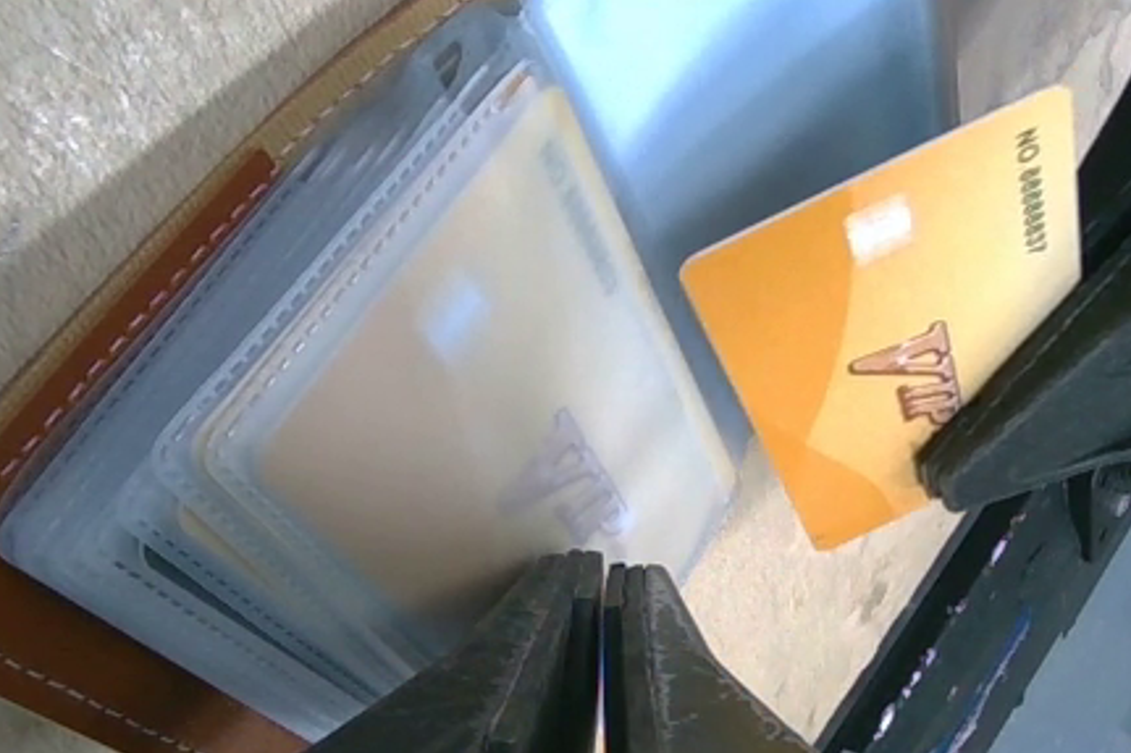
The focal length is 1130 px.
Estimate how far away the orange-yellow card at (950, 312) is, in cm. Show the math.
True size ≈ 5.4 cm
Endpoints: (746, 410), (1077, 251)
Size in the image = √((1077 − 746)² + (410 − 251)²) = 367 px
Depth = focal length × true size / size in the image = 1130 × 5.4 / 367 = 16.6 cm
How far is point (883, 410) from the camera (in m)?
0.18
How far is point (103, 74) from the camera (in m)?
0.10
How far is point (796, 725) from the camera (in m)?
0.30
